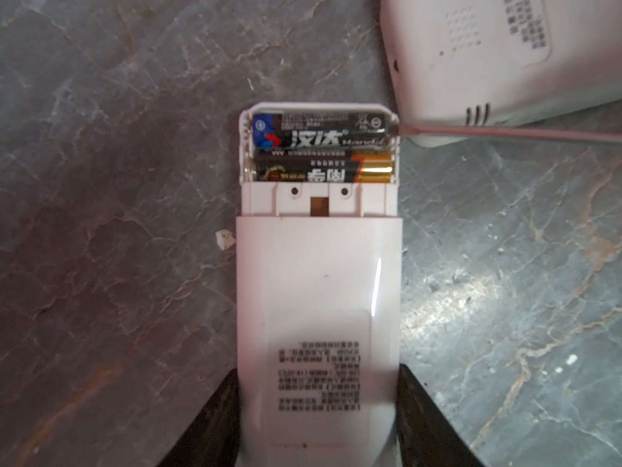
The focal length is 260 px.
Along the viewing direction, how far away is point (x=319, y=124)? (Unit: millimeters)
approximately 83 millimeters
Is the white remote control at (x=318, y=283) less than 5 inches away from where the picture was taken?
yes
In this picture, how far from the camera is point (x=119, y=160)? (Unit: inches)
approximately 3.9 inches
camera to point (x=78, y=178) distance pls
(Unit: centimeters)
approximately 9.9 centimeters
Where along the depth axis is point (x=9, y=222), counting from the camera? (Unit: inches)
approximately 4.0 inches
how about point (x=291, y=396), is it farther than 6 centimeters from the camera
yes
